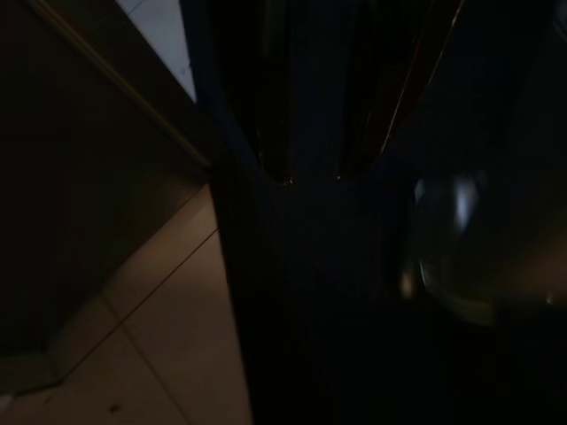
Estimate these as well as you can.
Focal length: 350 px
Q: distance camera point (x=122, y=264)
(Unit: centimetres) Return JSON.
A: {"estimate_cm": 78.1}
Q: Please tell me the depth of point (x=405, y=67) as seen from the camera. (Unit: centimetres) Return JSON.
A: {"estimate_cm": 6.5}
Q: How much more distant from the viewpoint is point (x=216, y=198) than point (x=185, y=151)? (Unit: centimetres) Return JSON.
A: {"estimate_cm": 11.9}
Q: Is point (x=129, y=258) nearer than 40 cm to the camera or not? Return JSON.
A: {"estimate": false}
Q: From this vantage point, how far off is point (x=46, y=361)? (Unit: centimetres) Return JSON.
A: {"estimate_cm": 79.1}
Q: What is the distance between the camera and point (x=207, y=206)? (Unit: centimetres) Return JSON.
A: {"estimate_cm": 77.3}
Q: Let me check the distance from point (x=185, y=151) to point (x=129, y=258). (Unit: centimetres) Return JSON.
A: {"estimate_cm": 30.5}
